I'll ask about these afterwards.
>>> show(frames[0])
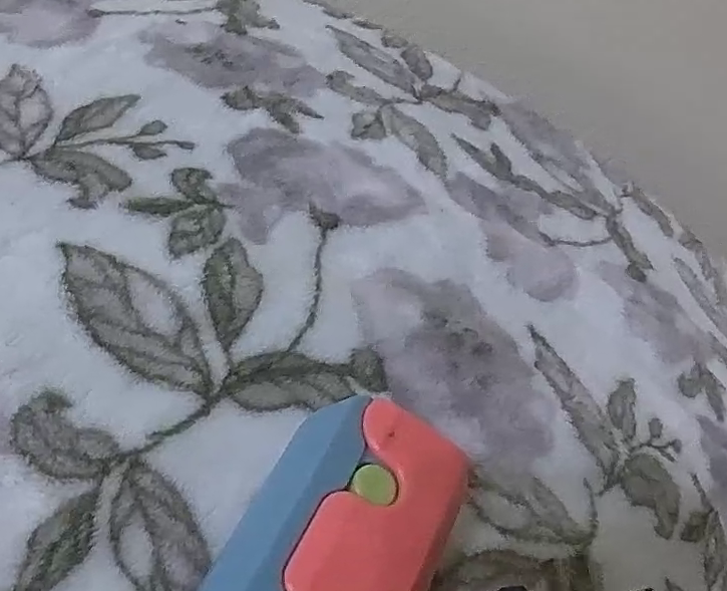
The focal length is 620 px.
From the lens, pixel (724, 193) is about 0.36 m away.
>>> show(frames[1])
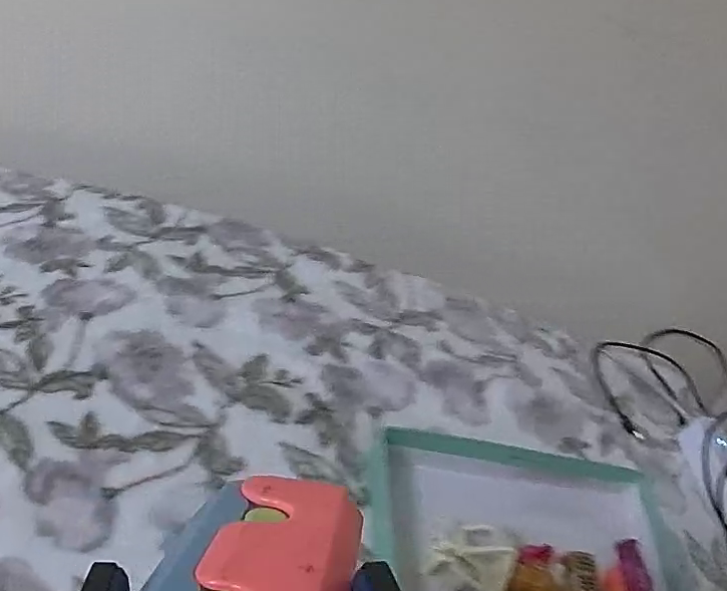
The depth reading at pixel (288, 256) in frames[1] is 0.54 m.
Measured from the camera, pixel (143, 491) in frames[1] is 0.32 m away.
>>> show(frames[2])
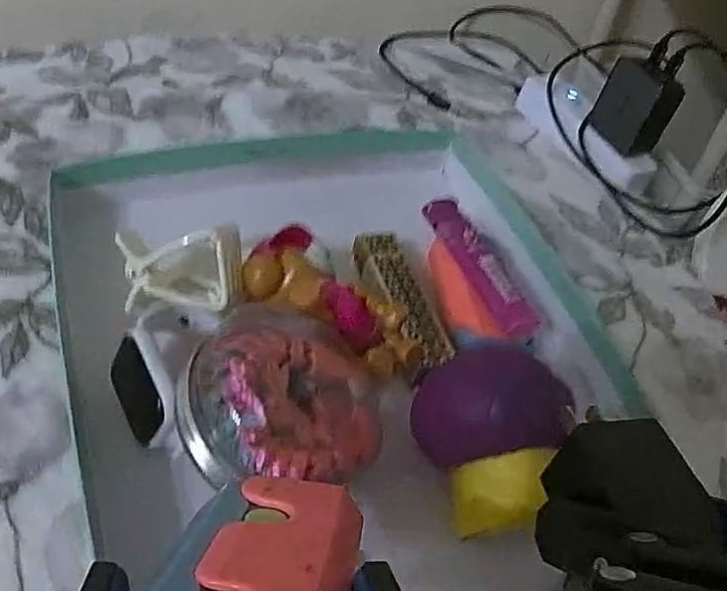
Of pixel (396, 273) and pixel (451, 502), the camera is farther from pixel (396, 273).
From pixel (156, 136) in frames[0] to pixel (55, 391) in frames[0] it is 0.10 m.
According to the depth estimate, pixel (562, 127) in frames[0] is 0.36 m from the camera.
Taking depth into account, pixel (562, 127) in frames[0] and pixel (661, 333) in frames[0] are 0.15 m apart.
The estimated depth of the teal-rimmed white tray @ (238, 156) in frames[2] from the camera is 0.32 m.
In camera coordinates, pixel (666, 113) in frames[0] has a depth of 0.34 m.
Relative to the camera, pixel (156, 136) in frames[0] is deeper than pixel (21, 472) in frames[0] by 0.08 m.
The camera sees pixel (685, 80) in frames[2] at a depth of 0.64 m.
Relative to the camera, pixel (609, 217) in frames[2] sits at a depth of 0.41 m.
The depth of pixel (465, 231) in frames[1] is 0.60 m.
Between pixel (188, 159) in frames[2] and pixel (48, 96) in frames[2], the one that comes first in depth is pixel (188, 159) in frames[2].
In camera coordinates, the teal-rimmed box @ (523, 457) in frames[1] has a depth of 0.41 m.
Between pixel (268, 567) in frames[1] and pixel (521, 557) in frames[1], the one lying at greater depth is pixel (521, 557) in frames[1].
